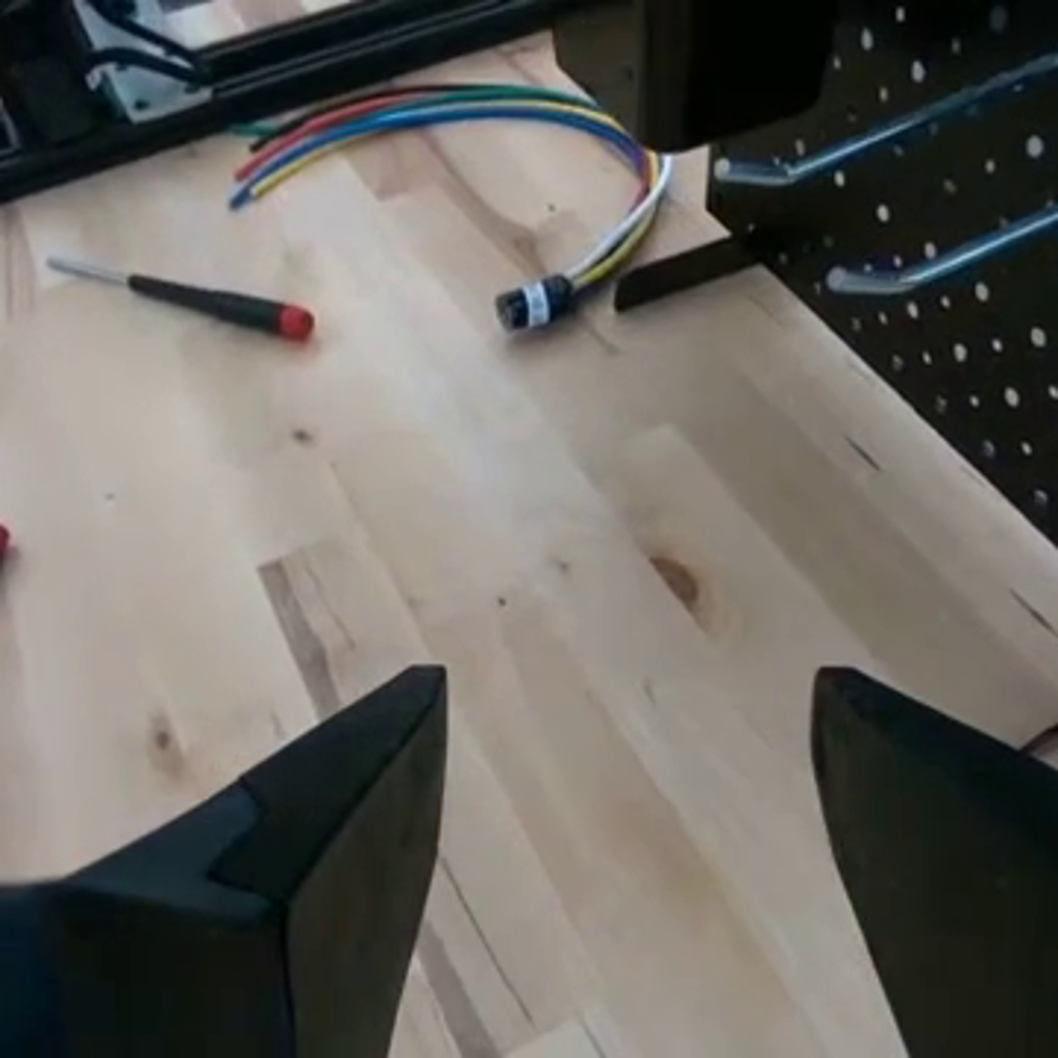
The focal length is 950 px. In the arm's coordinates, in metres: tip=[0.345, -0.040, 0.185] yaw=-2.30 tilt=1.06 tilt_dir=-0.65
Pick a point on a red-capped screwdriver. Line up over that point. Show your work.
Red-capped screwdriver: pixel (260, 312)
Where the gripper would land: (678, 1053)
Gap right in the image: about -0.168 m
Gap up in the image: about 0.306 m
Image right, in the arm's axes = (cos(yaw), sin(yaw)) = (cos(-2.30), sin(-2.30)) = (-0.666, -0.746)
Image up, in the arm's axes = (-sin(yaw), cos(yaw)) = (0.746, -0.666)
Move = gap right * image right + gap up * image up = -0.168 * (-0.666, -0.746) + 0.306 * (0.746, -0.666) = (0.340, -0.078) m
New position = tip + move = (0.345, -0.040) + (0.340, -0.078) = (0.685, -0.118) m
Distance to move = sqrt(0.340^2 + (-0.078)^2) = 0.349 m
Lined up to begin with (within 0.02 m)? 0.349 >= 0.02, so no
